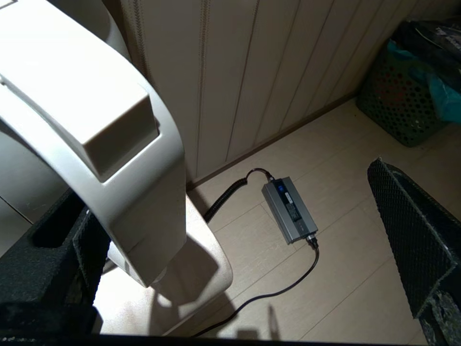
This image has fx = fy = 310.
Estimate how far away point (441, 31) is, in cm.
101.6
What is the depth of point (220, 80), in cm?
73.3
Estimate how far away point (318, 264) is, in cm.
102.4
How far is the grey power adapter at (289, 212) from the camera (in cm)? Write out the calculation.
Physical size ≈ 22.9 cm
Endpoints: (273, 179), (303, 238)
Size in the image = sqrt((303 - 273)^2 + (238 - 179)^2) = 66 px
Depth = focal length * physical size / size in the image = 310 * 22.9 / 66 = 107.6 cm
